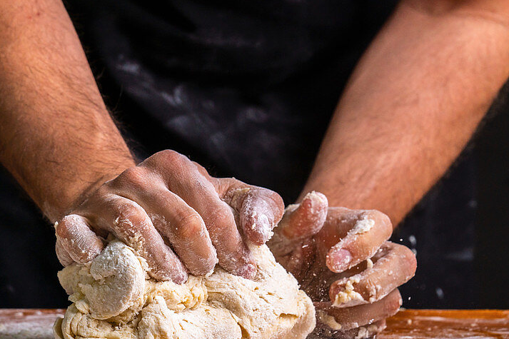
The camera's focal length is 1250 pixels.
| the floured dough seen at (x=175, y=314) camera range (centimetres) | 97.6 |
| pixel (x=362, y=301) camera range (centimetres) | 103.7 |
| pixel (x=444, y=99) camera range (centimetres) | 129.4 |
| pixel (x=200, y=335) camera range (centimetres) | 97.7 |
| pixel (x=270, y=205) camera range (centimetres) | 98.6 |
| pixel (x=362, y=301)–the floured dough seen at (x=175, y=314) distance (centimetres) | 16.7 |
